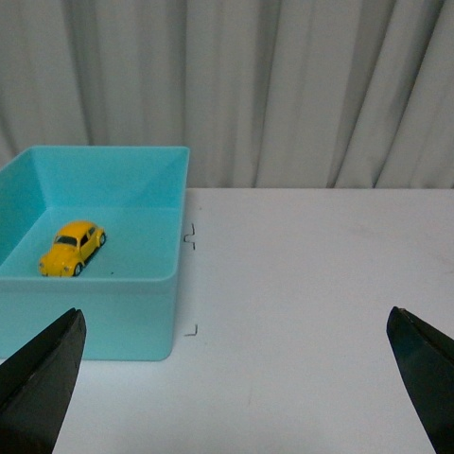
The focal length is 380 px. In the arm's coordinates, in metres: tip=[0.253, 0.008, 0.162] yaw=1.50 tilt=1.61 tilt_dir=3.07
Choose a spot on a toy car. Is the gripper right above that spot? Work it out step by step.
Toy car: pixel (72, 248)
Spot straight below the gripper: below the image
Gap right in the image ≈ -0.148 m
Gap up in the image ≈ 0.296 m
Image right, in the arm's axes = (cos(yaw), sin(yaw)) = (cos(1.50), sin(1.50)) = (0.071, 0.997)
Image up, in the arm's axes = (-sin(yaw), cos(yaw)) = (-0.997, 0.071)
Move = gap right · image right + gap up · image up = -0.148 · (0.071, 0.997) + 0.296 · (-0.997, 0.071) = (-0.306, -0.127) m
New position = tip + move = (0.253, 0.008) + (-0.306, -0.127) = (-0.053, -0.119) m
Distance to move = √((-0.306)² + (-0.127)²) = 0.331 m
Lined up (within 0.02 m)? 0.331 ≥ 0.02, so no
